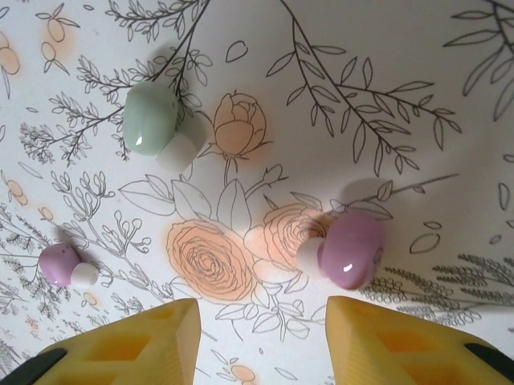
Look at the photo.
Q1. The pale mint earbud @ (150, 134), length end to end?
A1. That's around 1.0 inches.

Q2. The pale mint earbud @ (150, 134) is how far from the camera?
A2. I'd say 3.4 inches.

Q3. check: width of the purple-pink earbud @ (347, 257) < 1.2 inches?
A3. Yes.

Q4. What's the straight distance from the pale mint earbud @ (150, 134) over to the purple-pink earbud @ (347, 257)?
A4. About 2.4 inches apart.

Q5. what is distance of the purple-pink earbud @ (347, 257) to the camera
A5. The depth is 3.1 inches.

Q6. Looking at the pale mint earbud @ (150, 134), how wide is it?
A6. 0.6 inches, roughly.

